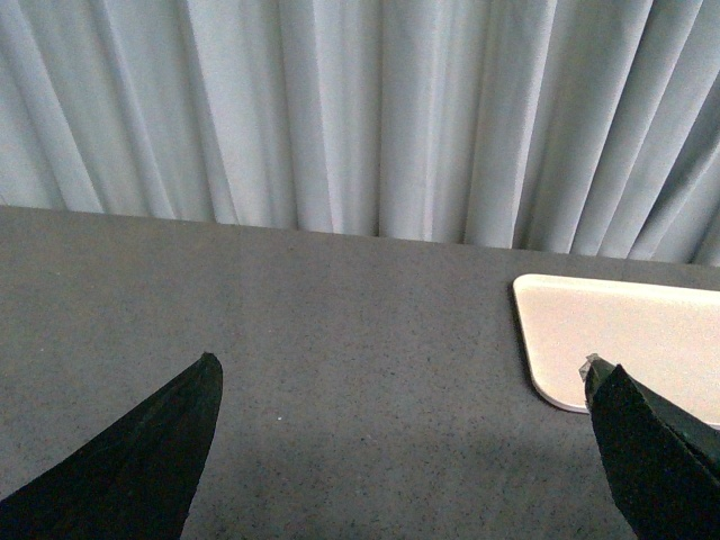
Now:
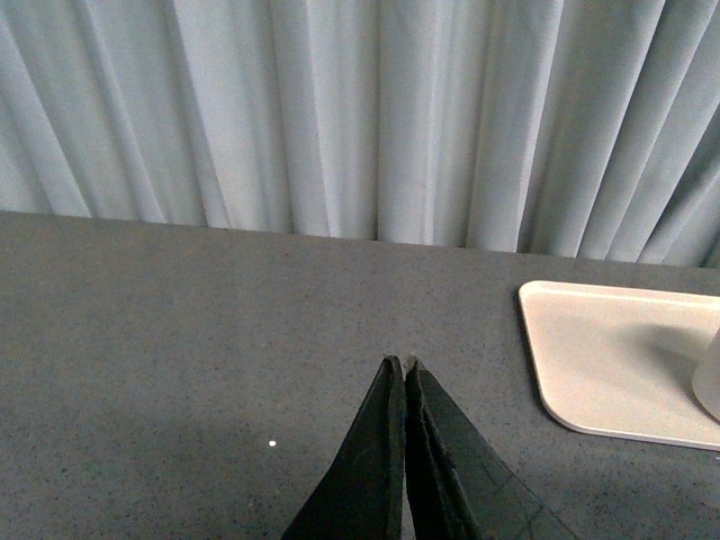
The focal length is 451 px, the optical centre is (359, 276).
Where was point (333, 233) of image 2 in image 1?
[336, 229]
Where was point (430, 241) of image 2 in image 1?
[429, 237]
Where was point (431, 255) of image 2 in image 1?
[430, 251]
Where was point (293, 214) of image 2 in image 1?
[297, 210]
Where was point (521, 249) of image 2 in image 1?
[516, 245]
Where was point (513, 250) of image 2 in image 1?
[509, 246]
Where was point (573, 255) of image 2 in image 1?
[566, 252]
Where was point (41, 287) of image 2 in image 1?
[57, 277]
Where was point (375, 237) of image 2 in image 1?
[376, 233]
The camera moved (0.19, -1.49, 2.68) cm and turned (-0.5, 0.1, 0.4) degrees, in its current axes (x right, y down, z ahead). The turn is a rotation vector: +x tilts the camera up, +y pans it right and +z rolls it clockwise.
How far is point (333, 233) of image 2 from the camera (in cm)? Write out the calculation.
Match in image 1: (336, 229)
Lens distortion: small
Corrected for the turn = (336, 229) rotated by (0.5, -0.1, -0.4) degrees = (335, 225)
Parallax in y = 225 − 233 = -8 px, too small to triangulate
Depth by eye ≈ 69.3 cm
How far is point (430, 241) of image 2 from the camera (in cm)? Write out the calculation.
Match in image 1: (429, 237)
Lens distortion: small
Corrected for the turn = (429, 237) rotated by (0.5, -0.1, -0.4) degrees = (428, 233)
Parallax in y = 233 − 241 = -8 px, too small to triangulate
Depth by eye ≈ 68.0 cm
